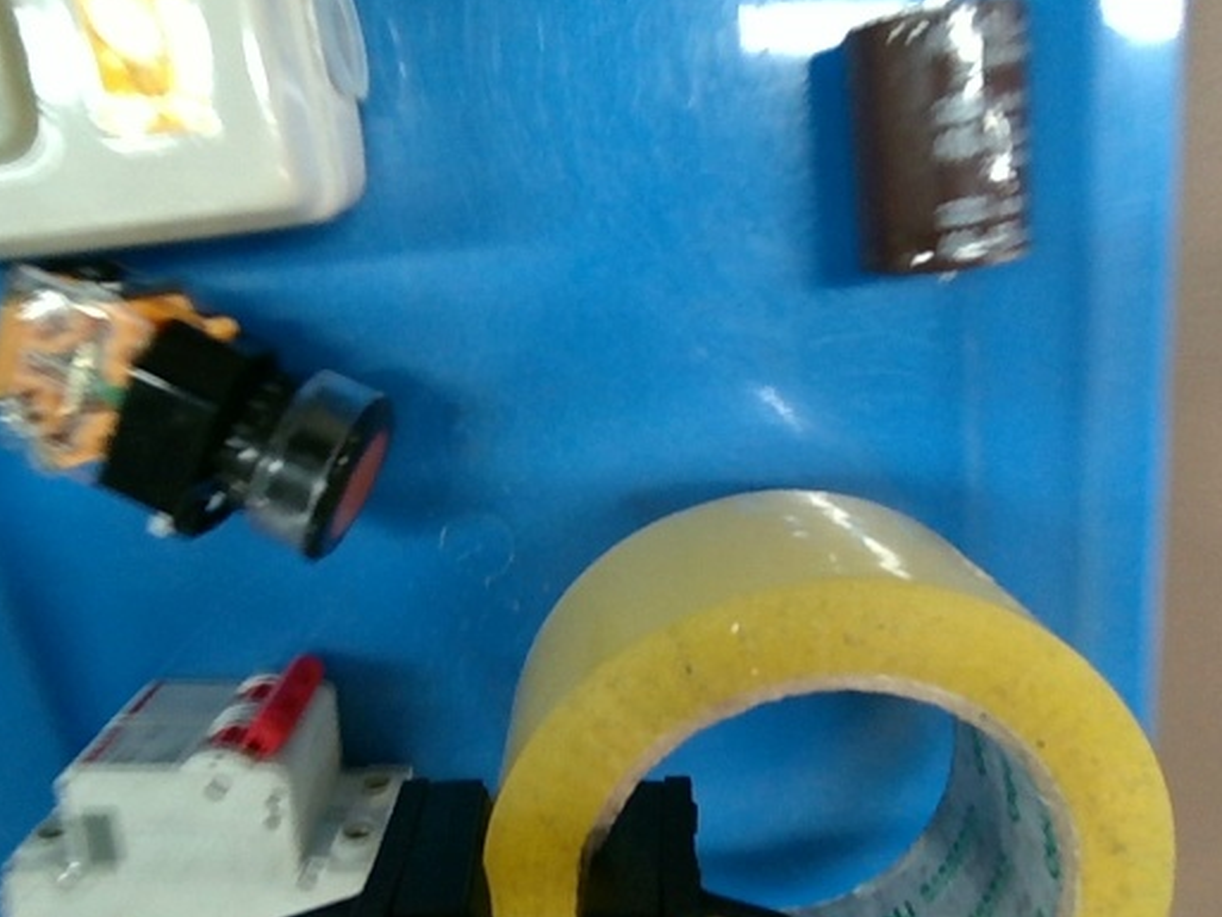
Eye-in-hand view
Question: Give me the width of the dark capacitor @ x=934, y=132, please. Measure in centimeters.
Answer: 2.8 centimeters

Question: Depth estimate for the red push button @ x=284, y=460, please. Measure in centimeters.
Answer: Looks like 16.5 centimeters.

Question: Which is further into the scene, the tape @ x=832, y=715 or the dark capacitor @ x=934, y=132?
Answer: The tape is farther.

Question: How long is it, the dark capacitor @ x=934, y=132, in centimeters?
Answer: I'd put the dark capacitor @ x=934, y=132 at 4.2 centimeters.

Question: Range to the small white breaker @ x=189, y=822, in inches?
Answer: Looks like 7.2 inches.

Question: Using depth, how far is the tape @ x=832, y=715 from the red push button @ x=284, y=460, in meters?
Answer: 0.136 meters or so.

